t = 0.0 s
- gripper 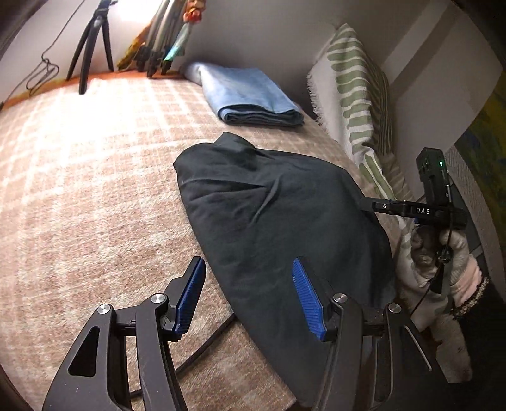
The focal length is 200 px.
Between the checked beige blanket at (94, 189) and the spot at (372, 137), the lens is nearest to the checked beige blanket at (94, 189).
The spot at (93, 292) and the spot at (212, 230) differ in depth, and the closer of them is the spot at (93, 292).
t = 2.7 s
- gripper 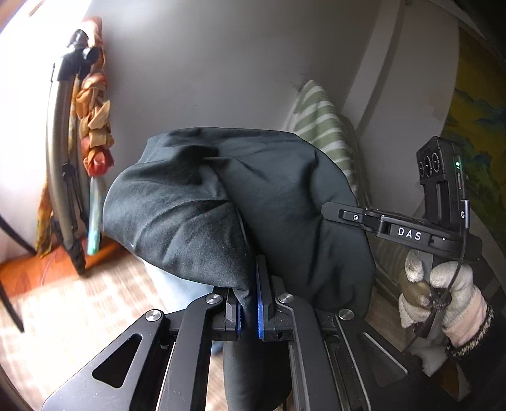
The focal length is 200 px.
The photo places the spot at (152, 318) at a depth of 6.2 centimetres.
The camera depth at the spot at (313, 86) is 45.1 centimetres.
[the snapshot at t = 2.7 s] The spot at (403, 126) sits 79.9 centimetres from the camera.
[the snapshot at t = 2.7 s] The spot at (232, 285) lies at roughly 9.2 centimetres from the camera.
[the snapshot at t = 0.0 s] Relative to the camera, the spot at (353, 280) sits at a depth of 18.2 centimetres.
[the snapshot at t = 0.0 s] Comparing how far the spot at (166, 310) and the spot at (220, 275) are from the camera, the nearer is the spot at (166, 310).
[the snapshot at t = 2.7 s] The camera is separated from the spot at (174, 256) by 9.7 centimetres.
